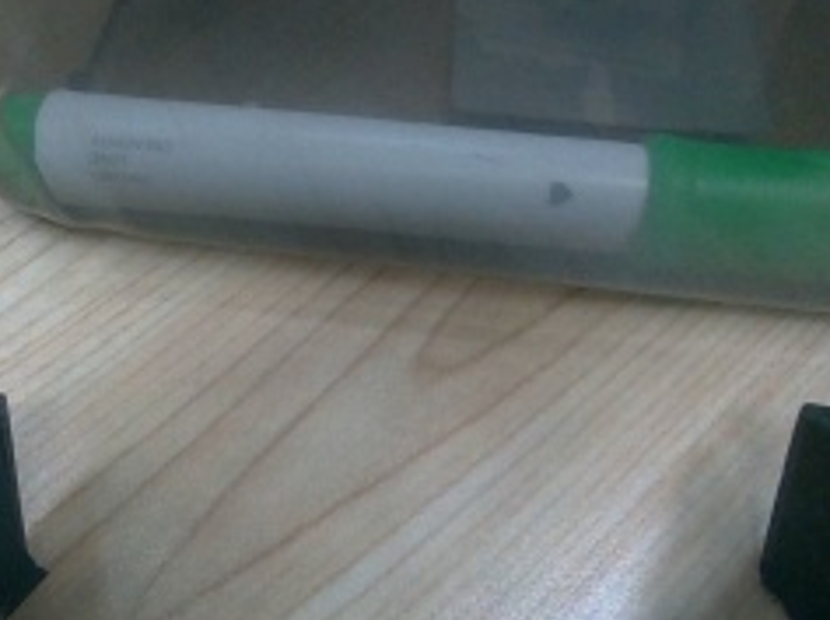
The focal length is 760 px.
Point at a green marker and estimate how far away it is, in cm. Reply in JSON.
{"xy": [691, 204], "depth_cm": 9.9}
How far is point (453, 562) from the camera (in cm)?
9.8
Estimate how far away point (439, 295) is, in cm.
11.5
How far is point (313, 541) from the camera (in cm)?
9.9
